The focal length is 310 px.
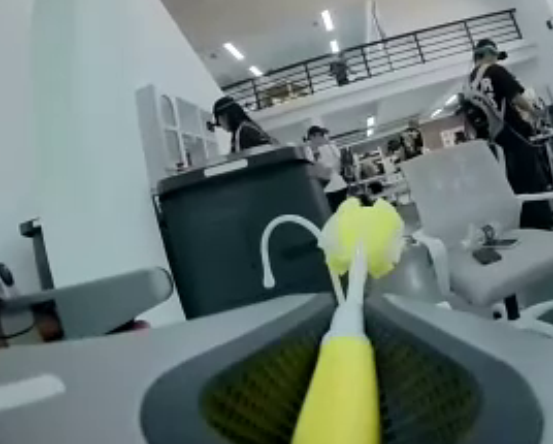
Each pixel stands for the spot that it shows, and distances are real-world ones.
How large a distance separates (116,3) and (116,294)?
3.482 feet

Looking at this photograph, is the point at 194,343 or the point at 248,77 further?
the point at 248,77

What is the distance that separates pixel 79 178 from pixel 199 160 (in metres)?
1.99

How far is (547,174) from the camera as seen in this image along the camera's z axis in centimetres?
170.9

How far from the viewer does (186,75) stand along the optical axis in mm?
3156

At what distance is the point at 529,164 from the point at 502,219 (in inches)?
35.88

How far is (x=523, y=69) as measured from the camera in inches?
177.15

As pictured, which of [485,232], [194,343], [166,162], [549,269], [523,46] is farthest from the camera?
[523,46]

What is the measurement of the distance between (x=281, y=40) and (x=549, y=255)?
641.5 cm

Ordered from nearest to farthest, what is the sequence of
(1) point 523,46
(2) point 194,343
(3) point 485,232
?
1. (2) point 194,343
2. (3) point 485,232
3. (1) point 523,46

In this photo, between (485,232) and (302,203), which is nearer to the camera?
(302,203)

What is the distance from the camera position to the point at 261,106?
6366mm

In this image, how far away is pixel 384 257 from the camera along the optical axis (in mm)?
194

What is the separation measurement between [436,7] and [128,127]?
6.62m

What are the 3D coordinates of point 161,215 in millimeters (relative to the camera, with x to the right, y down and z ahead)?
(-370, -12, 1029)

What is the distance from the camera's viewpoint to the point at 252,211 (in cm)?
96.9

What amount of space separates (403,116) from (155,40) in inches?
201.46

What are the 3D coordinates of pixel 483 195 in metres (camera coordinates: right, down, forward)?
(0.883, -0.081, 1.151)

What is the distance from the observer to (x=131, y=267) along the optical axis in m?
0.82

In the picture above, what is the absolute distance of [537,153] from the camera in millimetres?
1550

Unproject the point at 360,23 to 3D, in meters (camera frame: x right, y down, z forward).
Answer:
(1.593, -4.040, 5.349)

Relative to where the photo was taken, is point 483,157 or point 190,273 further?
point 483,157

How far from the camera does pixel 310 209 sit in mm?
984
